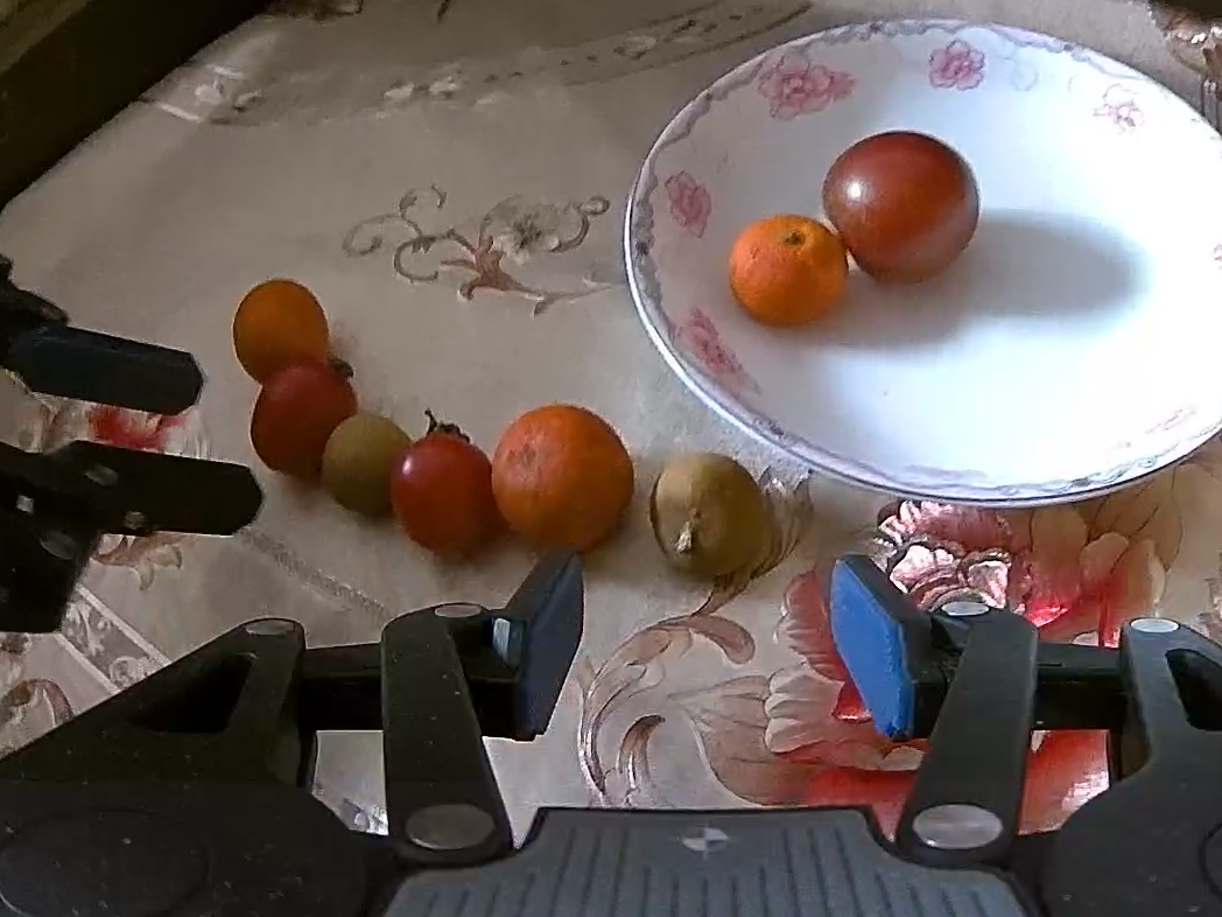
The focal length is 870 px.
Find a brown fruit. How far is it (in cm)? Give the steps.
Position in the image: (713, 516)
Endpoints: (694, 453), (724, 576)
Apparent size = √((724 - 694)² + (576 - 453)²) = 127 px
Physical size ≈ 3.0 cm
Distance from the camera = focal length × physical size / apparent size = 870 × 3.0 / 127 = 20.6 cm
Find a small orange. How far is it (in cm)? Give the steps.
Position in the image: (788, 271)
Endpoints: (728, 271), (849, 271)
Apparent size = 849 - 728 = 121 px
Physical size ≈ 3.2 cm
Distance from the camera = focal length × physical size / apparent size = 870 × 3.2 / 121 = 23.0 cm
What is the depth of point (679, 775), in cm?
17.7
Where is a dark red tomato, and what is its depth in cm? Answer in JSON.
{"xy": [901, 221], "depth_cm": 22.0}
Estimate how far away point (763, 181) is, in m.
0.267
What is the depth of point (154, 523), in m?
0.161
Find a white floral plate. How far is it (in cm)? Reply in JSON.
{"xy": [1057, 382], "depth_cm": 21.7}
